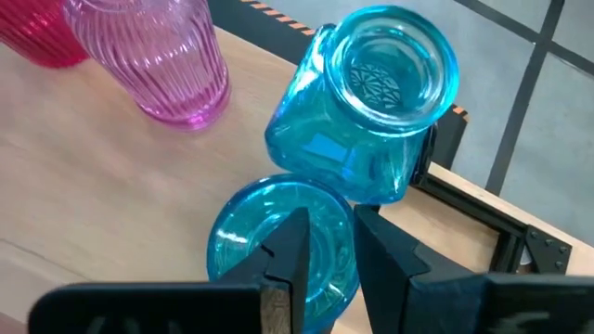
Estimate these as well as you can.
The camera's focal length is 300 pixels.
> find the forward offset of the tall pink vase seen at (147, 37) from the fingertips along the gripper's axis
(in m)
~0.046 meters
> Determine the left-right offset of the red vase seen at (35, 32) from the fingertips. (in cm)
17.1 centimeters left
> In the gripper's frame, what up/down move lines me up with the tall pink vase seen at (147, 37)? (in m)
0.063 meters up
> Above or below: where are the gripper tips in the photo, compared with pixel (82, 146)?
Below
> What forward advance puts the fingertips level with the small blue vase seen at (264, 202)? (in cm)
~2.0 centimeters
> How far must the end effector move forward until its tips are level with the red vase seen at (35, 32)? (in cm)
~10.0 centimeters
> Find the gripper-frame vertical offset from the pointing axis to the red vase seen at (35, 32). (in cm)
6.8 centimeters up
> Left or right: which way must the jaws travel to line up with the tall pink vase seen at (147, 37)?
Left
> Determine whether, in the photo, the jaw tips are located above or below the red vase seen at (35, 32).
Below
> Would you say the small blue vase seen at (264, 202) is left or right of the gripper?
Left
